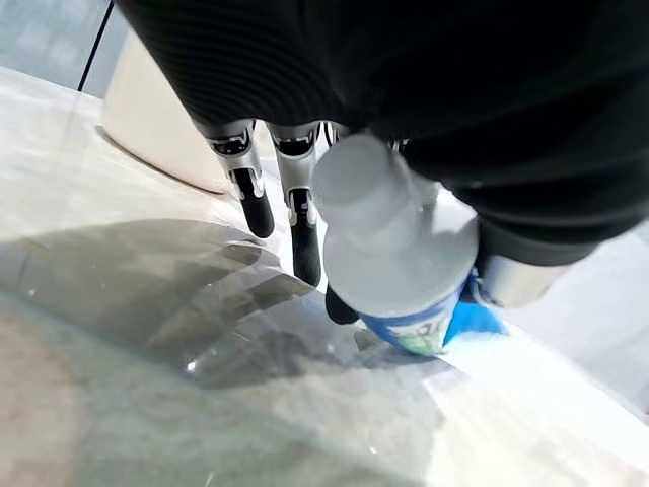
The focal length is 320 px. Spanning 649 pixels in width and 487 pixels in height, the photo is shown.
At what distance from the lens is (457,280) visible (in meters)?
0.114

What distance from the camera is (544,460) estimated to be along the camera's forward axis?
138 millimetres

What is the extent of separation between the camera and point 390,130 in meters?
0.062

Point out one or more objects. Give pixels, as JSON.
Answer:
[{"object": "white cap", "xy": [390, 224]}]

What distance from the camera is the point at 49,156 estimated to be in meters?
0.162

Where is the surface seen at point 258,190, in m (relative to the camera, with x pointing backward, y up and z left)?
(-0.154, 0.035, 0.035)

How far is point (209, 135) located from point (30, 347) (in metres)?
0.088

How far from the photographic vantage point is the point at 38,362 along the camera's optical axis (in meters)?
0.097

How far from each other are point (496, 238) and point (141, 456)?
0.115m

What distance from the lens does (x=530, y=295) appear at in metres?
0.100

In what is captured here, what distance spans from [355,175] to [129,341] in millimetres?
108

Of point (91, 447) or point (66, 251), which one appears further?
point (66, 251)

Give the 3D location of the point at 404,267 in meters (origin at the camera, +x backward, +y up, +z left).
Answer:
(-0.117, -0.002, -0.027)

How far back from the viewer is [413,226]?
0.108m

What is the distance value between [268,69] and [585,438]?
244 millimetres

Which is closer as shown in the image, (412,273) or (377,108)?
(377,108)

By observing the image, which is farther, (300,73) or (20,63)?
(20,63)

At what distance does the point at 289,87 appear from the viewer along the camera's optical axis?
0.247 feet
